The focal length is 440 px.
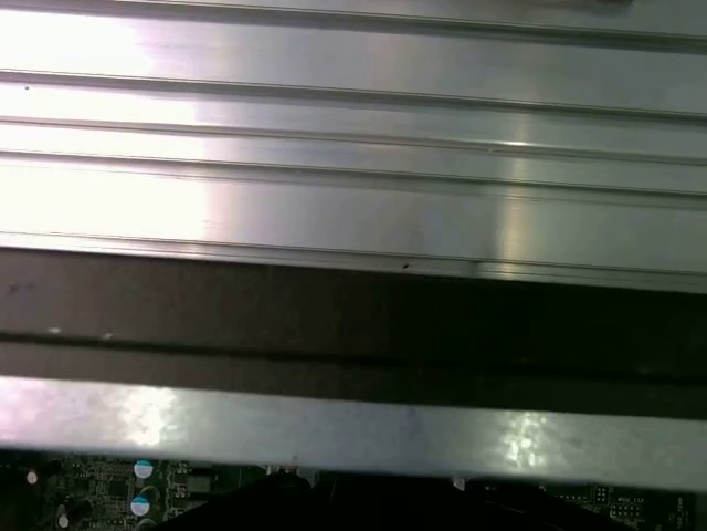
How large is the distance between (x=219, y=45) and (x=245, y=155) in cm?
5.5

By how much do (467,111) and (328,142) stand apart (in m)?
0.068

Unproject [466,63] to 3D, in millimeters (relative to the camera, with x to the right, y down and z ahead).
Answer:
(55, -99, 208)

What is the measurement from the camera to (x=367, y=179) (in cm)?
20.6

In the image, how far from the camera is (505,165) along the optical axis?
0.668 ft

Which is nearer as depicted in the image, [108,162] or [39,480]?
[39,480]

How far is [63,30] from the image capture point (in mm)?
208

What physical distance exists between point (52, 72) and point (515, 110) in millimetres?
223

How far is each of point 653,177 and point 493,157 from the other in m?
0.074

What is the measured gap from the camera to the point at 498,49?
8.19 inches

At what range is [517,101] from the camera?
0.205 m

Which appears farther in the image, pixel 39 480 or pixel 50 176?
pixel 50 176

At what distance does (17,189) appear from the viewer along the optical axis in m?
0.205

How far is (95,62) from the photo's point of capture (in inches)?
8.17

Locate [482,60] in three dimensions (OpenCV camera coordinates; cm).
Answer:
(6.2, -10.1, 20.8)

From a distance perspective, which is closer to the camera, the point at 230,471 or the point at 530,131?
the point at 230,471

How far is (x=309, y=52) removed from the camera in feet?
0.681

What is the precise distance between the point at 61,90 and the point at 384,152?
0.159m

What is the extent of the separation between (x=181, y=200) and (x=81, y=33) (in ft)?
0.311

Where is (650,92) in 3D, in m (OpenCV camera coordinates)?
(0.141, -0.084, 0.204)

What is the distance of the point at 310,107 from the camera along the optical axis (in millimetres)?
208
